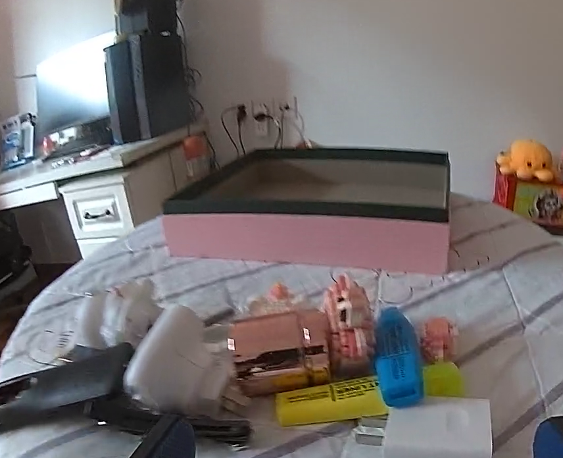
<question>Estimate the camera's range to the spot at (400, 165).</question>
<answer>Maybe 534 mm.</answer>
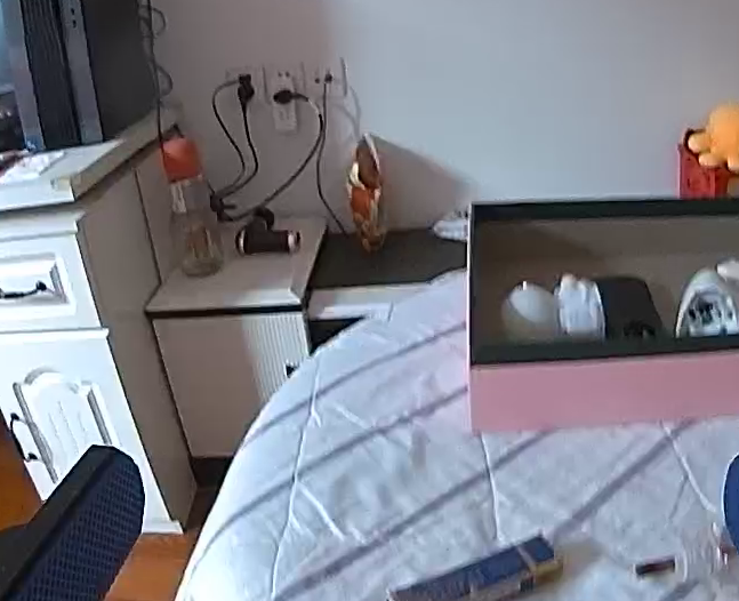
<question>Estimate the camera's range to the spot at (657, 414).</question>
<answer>Maybe 392 mm.</answer>
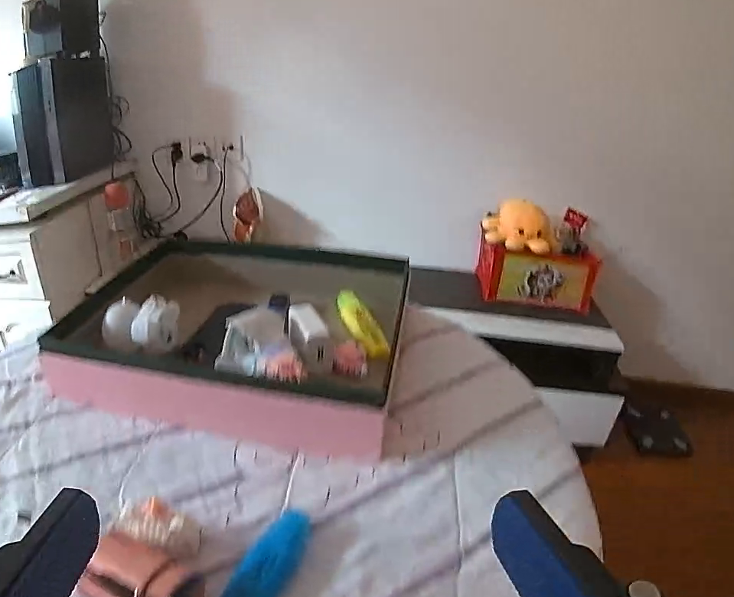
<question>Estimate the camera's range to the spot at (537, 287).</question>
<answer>Maybe 1257 mm.</answer>
